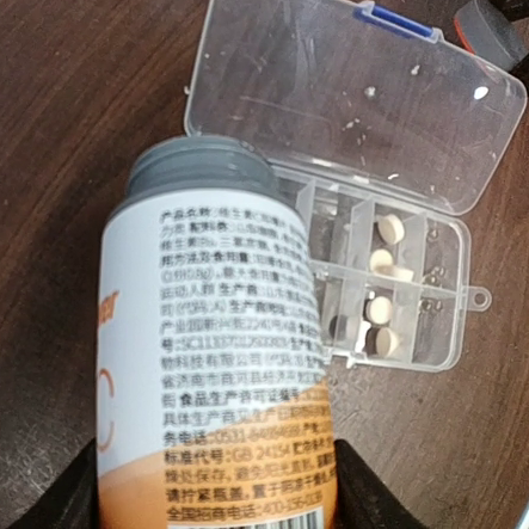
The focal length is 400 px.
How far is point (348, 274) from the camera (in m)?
0.149
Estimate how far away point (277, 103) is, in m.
0.134
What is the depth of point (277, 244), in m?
0.080
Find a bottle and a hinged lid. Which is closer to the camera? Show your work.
Bottle: pixel (213, 436), depth ≈ 6.1 cm
Hinged lid: pixel (351, 92), depth ≈ 12.9 cm
Compare the depths: 6.1 < 12.9
Closer: bottle
